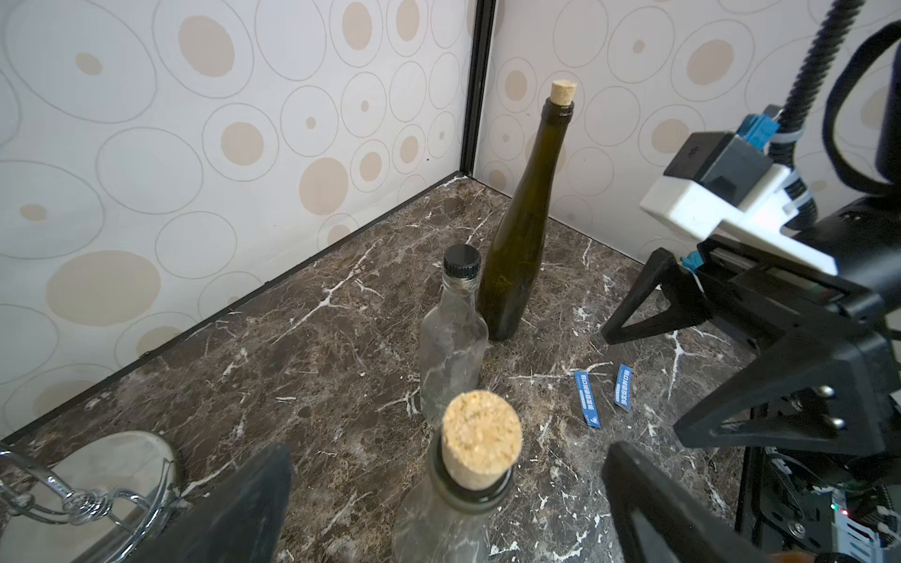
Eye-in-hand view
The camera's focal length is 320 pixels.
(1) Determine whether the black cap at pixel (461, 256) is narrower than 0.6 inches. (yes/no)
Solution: No.
